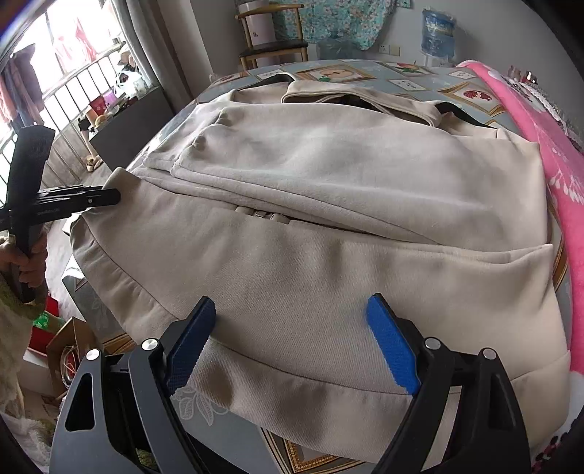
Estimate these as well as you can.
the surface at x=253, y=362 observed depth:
4 inches
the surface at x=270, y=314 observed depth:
5 inches
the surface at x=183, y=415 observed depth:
4 inches
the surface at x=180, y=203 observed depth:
7 inches
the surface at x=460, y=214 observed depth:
5 inches
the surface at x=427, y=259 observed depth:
5 inches
